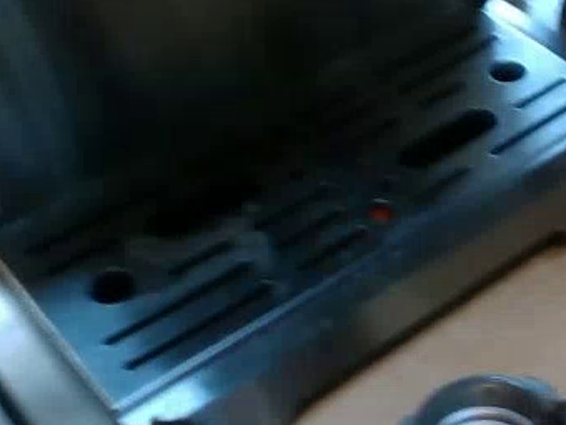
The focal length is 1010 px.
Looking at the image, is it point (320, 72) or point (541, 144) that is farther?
point (320, 72)

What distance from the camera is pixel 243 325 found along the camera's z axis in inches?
15.39

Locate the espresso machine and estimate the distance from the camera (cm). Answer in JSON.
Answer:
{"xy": [303, 55], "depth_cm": 49.1}

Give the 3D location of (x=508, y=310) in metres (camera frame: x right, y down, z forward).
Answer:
(0.105, 0.046, 0.461)

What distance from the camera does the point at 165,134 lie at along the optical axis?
46.3cm

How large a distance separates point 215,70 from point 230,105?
2.3 cm

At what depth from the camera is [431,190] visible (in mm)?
440

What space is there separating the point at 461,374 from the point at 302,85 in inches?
6.36

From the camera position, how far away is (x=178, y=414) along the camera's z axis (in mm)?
364

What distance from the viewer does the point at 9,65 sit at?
0.395 metres

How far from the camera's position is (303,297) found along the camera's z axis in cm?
40.0

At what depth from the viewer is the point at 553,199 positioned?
1.474 feet

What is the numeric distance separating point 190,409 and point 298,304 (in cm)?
6.1

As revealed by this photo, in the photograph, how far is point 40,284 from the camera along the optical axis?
41.2cm

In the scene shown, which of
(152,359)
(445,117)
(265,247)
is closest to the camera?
(152,359)

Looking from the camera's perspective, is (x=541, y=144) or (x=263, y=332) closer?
(x=263, y=332)

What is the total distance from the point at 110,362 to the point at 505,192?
0.600 ft

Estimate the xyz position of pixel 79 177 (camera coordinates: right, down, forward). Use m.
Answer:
(-0.088, -0.015, 0.445)
